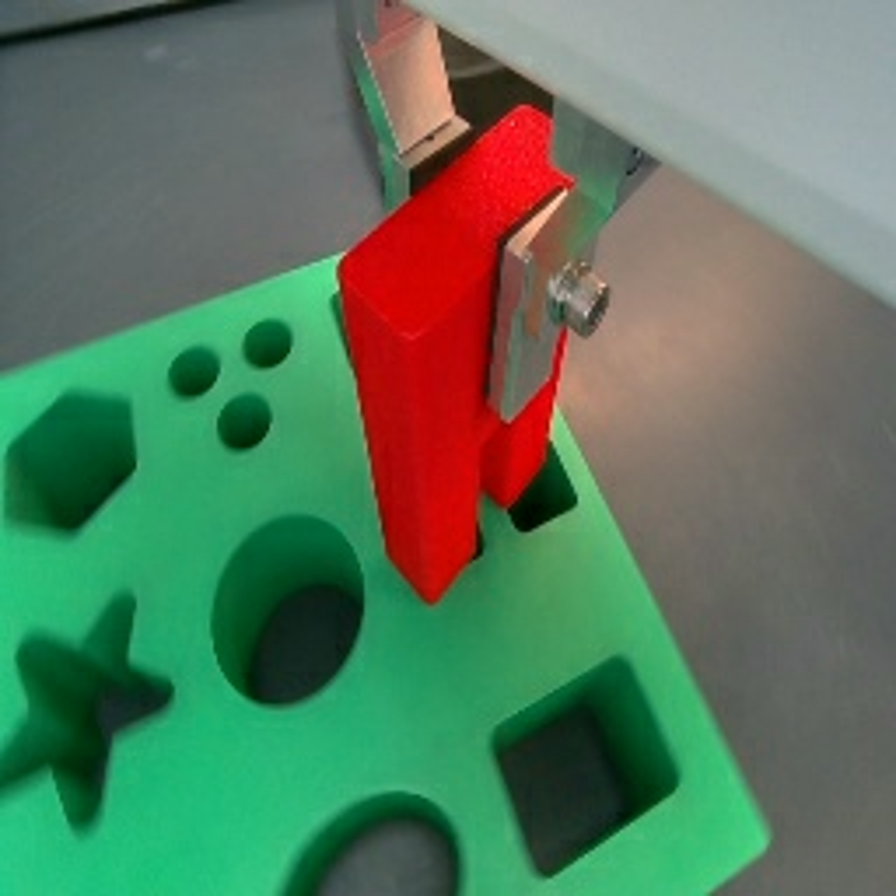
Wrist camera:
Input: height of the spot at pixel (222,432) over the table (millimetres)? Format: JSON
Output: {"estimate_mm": 44}
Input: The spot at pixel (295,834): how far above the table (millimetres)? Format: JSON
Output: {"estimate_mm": 49}
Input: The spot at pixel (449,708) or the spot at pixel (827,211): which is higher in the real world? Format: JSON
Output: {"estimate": "spot at pixel (827,211)"}
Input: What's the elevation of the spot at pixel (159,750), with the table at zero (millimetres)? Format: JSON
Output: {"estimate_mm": 49}
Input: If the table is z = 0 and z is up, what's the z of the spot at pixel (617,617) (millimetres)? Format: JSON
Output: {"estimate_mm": 49}
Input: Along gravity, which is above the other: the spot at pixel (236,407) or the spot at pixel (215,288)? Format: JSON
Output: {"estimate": "spot at pixel (236,407)"}
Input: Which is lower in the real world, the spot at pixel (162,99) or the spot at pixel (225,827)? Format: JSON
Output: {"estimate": "spot at pixel (162,99)"}
